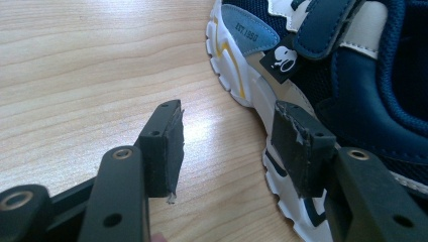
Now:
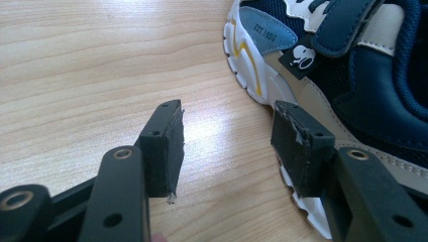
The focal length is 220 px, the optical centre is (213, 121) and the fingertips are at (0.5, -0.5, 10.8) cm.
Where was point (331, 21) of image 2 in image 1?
[312, 20]
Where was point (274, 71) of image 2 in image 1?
[256, 72]
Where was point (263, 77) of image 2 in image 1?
[246, 79]
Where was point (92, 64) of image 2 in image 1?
[62, 70]
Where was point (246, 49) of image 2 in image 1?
[228, 50]
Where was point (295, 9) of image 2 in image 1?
[277, 7]
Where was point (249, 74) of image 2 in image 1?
[232, 76]
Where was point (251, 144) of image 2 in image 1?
[236, 150]
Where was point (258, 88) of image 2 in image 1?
[242, 90]
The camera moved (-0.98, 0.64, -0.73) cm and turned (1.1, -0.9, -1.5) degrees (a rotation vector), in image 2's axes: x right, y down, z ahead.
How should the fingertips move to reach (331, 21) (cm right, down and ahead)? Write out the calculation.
Match in image 1: (312, 20)
Lens distortion: small
Corrected for the turn = (312, 20) rotated by (-1.1, 0.9, 1.5) degrees = (318, 27)
Shift in x = 318 - 331 = -13 px
Pixels from centre = 318 - 213 = 105 px
Depth = (focal length · move right - pixels from centre · move ahead) / shift = (220 · (-0.98) - 105 · (-0.73)) / (-13) = (-215.6 - (-76.65)) / (-13) = -138.95 / (-13) = 10.7 cm
Right of the camera = (x - centre x) · depth / focal length = (331 - 213) · 10.7 / 220 = 5.7 cm
Down from the camera = (y - centre y) · depth / focal length = (21 - 121) · 10.7 / 220 = -4.9 cm
Offset = (right, down, depth) - fingertips = (5.7, -4.9, 10.7) - (0.5, -0.5, 10.8) = (5.2, -4.4, -0.1) cm
Between the fingers? no
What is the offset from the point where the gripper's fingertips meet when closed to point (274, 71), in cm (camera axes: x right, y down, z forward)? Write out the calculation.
Match in image 1: (256, 72)
Lens distortion: small
Corrected for the turn = (256, 72) rotated by (-1.1, 0.9, 1.5) degrees = (261, 77)
Shift in x = 261 - 274 = -13 px
Pixels from centre = 261 - 213 = 48 px
Depth = (focal length · move right - pixels from centre · move ahead) / shift = (220 · (-0.98) - 48 · (-0.73)) / (-13) = (-215.6 - (-35.04)) / (-13) = -180.56 / (-13) = 13.9 cm
Right of the camera = (x - centre x) · depth / focal length = (274 - 213) · 13.9 / 220 = 3.9 cm
Down from the camera = (y - centre y) · depth / focal length = (71 - 121) · 13.9 / 220 = -3.2 cm
Offset = (right, down, depth) - fingertips = (3.9, -3.2, 13.9) - (0.5, -0.5, 10.8) = (3.4, -2.7, 3.1) cm
Between the fingers? no
